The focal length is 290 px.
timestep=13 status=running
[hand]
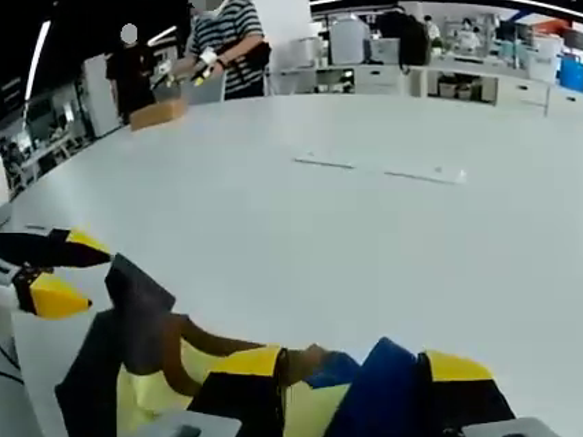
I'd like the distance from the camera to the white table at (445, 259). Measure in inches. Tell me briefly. I'd estimate 10.0in.
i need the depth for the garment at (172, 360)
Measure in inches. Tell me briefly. Approximately 7.9in.
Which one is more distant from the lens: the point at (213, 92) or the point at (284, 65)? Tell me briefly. The point at (284, 65) lies farther out.
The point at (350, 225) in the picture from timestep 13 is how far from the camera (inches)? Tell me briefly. 13.0in.
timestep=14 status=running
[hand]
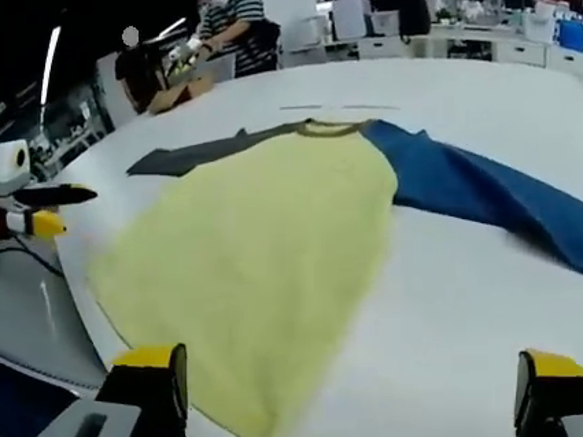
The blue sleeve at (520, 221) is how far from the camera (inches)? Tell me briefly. It's roughly 7.1in from the lens.
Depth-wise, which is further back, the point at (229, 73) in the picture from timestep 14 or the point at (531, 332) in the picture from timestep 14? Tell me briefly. The point at (229, 73) in the picture from timestep 14 is farther.
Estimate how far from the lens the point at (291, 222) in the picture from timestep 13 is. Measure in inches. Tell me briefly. Approximately 14.1in.
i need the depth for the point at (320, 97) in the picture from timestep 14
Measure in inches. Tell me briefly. Estimated at 25.2in.
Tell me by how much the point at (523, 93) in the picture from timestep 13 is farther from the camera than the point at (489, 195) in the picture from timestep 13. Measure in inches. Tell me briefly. Something like 42.4in.
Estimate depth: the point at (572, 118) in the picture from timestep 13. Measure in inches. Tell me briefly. It's about 47.9in away.
